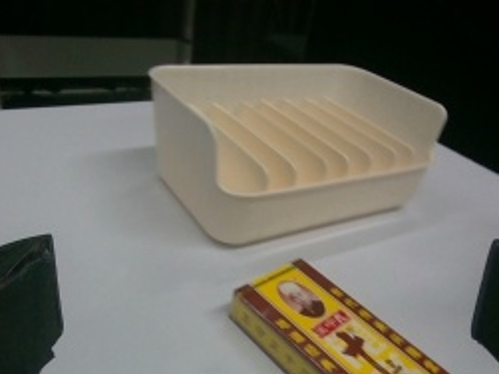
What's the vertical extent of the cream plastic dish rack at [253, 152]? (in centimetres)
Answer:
I'd say 8.9 centimeters.
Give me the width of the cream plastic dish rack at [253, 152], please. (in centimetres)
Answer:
Something like 24.4 centimeters.
